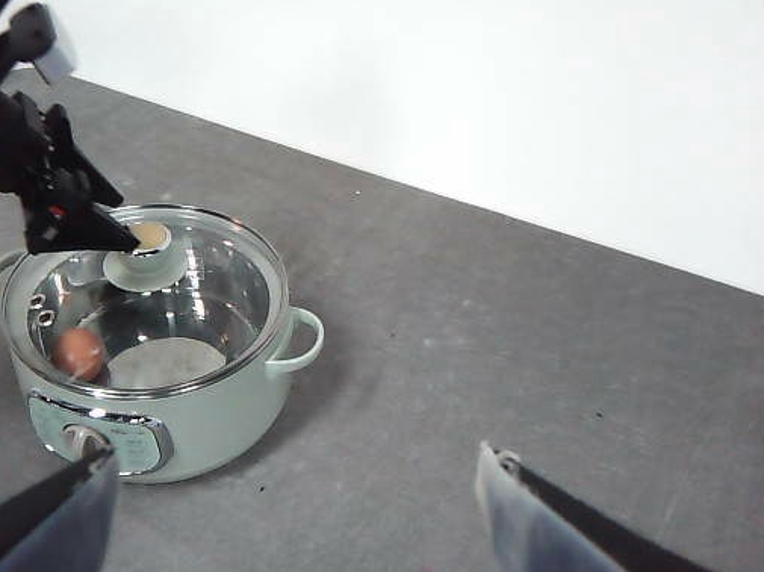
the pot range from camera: 68cm
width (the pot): 23cm
